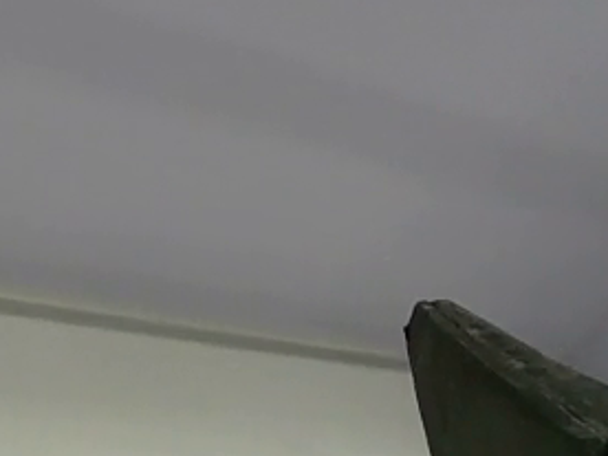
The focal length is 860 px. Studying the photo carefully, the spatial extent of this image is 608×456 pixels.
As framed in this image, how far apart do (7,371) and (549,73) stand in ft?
1.828

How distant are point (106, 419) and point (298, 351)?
0.904 feet

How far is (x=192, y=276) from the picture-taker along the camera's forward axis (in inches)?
33.23

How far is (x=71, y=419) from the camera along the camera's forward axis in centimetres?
67.3

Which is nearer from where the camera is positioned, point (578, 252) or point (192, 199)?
point (192, 199)

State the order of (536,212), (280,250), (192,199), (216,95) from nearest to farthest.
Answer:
(216,95) → (192,199) → (280,250) → (536,212)

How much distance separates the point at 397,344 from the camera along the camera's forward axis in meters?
1.005

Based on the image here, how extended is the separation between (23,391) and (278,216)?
294 millimetres

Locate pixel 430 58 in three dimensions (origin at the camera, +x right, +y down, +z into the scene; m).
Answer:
(0.110, -0.150, 0.780)

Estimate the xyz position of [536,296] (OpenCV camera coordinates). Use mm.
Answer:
(264, 79, 1033)

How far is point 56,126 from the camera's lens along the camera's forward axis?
27.44 inches

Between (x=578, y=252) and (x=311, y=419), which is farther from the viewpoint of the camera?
(x=578, y=252)

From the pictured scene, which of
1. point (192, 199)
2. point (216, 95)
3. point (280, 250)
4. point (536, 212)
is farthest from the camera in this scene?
point (536, 212)

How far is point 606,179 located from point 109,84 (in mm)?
543

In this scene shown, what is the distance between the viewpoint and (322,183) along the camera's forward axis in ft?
2.714

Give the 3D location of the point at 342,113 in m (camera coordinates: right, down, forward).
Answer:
(0.033, -0.103, 0.784)

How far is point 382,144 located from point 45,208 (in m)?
0.316

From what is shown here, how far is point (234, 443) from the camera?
746 mm

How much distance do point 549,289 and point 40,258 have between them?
1.913 feet

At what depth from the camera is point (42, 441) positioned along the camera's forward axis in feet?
2.109

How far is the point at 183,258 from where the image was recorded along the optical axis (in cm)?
82.7

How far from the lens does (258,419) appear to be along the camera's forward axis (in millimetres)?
784

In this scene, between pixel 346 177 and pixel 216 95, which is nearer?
pixel 216 95
